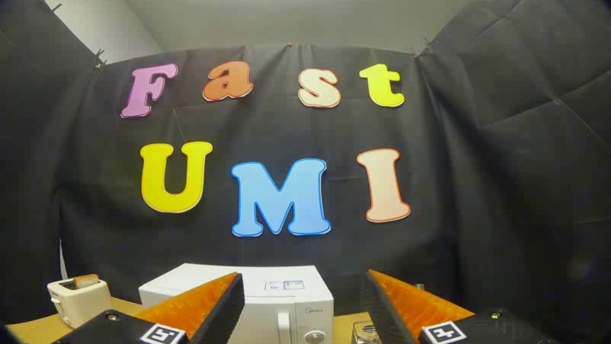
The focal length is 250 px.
- Is it the case that pixel (308,153) is closer to the camera than the vertical handle at (285,339)?
- no
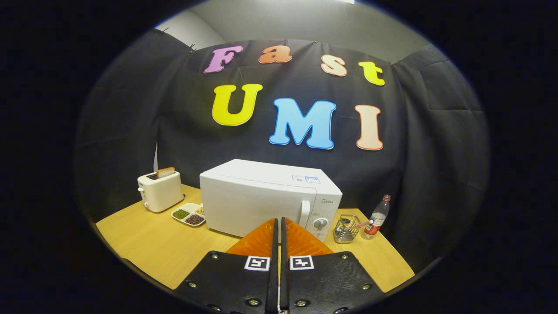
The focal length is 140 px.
- Is it the case that pixel (268,121) is closer to the camera than the plastic bottle at (377,218)?
- no
